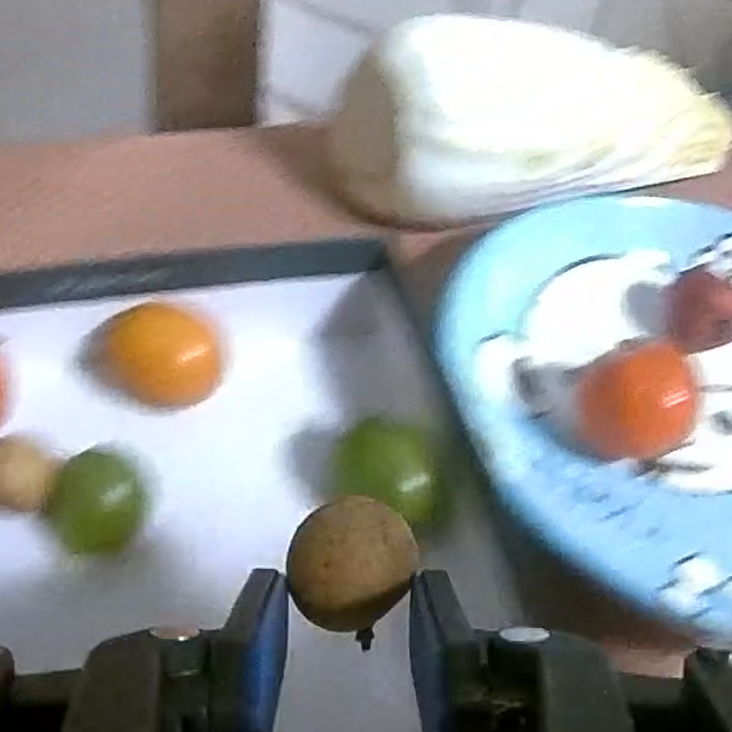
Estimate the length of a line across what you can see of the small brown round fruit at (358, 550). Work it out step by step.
Real size ≈ 2.4 cm
Opposite edges: (309, 621), (390, 507)
Size in pixels = sqrt((390 - 309)^2 + (621 - 507)^2) = 140 px
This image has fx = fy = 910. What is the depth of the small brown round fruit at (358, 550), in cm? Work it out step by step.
Depth = focal length * real size / size in pixels = 910 * 2.4 / 140 = 15.6 cm
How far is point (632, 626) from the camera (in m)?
0.238
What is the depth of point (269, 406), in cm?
28.0
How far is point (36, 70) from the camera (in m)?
0.407
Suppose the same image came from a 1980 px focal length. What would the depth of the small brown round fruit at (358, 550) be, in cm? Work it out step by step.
Depth = focal length * real size / size in pixels = 1980 * 2.4 / 140 = 33.9 cm
